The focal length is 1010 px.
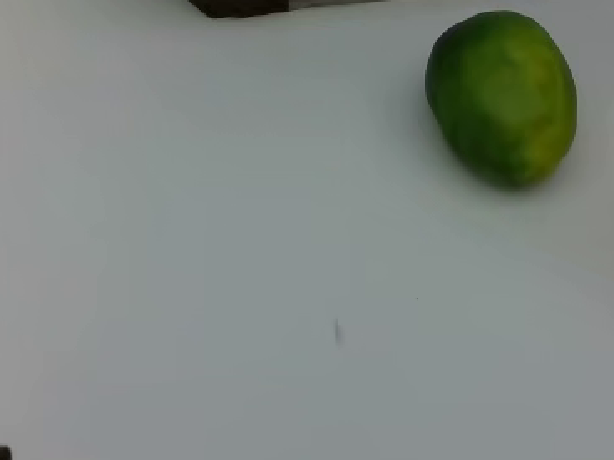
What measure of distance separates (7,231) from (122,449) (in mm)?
119

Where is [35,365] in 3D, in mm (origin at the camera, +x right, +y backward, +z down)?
(-108, -410, 54)

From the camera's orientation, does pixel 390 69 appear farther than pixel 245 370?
Yes

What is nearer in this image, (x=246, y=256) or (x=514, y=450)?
(x=514, y=450)

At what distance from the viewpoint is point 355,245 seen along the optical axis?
0.45 m

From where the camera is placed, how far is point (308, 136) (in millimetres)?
487

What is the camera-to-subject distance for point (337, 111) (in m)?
0.50

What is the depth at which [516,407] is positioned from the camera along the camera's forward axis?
0.40 meters

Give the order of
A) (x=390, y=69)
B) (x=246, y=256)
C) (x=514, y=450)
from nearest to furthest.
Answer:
(x=514, y=450)
(x=246, y=256)
(x=390, y=69)

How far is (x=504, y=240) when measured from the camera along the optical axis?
45.3 centimetres

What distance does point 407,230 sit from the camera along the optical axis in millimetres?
455

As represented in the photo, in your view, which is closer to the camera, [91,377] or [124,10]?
[91,377]

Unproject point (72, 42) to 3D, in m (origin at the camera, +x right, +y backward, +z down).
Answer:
(-0.120, -0.521, -0.096)

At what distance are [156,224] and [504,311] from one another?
157mm

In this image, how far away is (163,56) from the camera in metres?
0.52

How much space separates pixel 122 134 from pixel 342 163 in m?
0.11

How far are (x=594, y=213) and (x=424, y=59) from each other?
4.79 inches

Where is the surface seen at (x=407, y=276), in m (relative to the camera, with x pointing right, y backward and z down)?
(0.044, -0.440, 0.020)

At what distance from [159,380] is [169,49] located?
19.1 centimetres

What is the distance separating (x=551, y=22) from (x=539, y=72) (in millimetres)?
112

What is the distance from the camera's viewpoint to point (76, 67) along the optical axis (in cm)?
51.1

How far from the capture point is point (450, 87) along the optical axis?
0.45 metres

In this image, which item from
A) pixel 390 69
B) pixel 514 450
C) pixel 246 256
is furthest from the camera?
pixel 390 69
